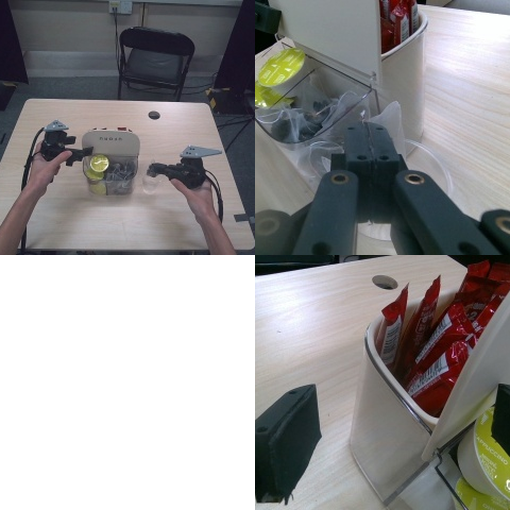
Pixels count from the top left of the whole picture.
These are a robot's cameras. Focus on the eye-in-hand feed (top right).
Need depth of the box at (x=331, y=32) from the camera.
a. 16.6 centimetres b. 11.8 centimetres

a

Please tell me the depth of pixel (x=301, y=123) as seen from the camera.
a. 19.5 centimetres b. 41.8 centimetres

a

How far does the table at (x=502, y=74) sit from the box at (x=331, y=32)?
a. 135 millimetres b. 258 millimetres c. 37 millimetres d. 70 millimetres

b

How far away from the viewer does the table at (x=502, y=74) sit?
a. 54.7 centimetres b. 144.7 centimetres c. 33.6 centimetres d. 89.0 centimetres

c

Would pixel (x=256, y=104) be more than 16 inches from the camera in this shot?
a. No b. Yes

a

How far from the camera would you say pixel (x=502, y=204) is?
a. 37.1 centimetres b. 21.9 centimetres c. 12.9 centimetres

b

